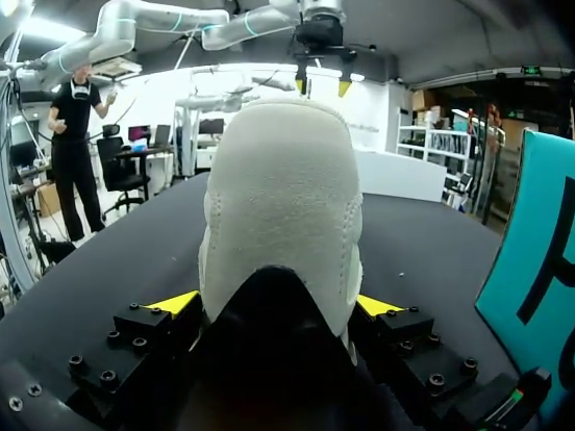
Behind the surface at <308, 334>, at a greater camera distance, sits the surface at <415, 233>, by 0.22 m.
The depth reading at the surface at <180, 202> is 0.34 m.
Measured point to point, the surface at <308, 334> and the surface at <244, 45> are 5.20 m apart.
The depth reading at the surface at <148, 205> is 0.31 m.
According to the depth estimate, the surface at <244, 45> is 3.63 m from the camera.
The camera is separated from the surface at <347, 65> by 0.35 m.
